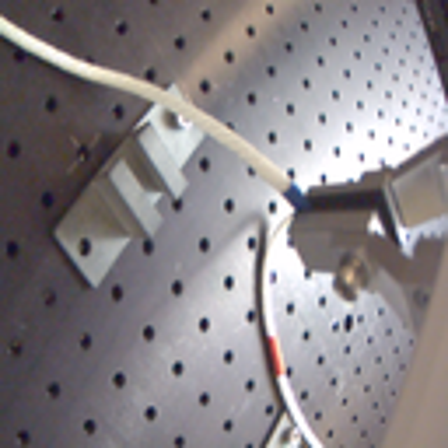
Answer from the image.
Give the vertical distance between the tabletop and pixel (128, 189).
0.028 m

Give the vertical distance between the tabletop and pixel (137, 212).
0.028 m

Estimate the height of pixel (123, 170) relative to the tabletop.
0.028 m

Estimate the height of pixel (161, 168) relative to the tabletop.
0.028 m

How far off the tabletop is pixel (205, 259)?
0.000 m

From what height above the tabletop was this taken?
0.179 m

